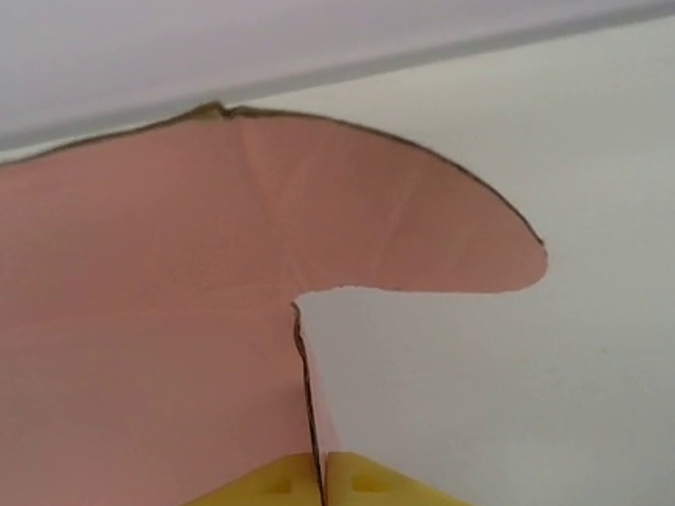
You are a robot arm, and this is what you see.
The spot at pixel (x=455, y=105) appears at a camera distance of 36.4 cm.
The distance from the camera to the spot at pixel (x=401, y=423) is 25.7 cm.
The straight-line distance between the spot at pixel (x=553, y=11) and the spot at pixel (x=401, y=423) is 26.9 cm.
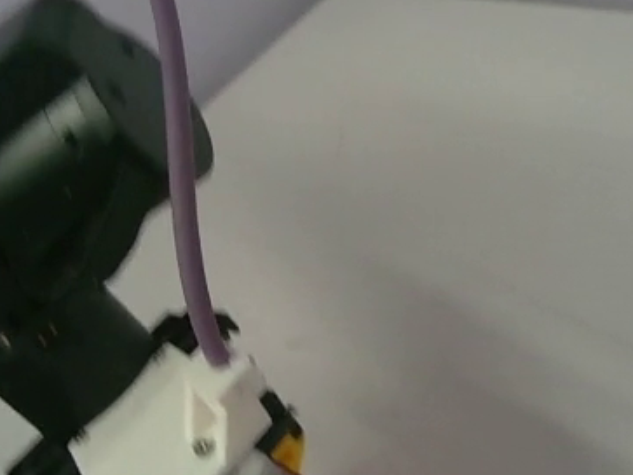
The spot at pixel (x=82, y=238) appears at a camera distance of 20.9 cm.
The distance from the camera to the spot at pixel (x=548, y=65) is 55.2 cm.
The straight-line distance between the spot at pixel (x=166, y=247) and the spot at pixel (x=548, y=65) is 36.8 cm.
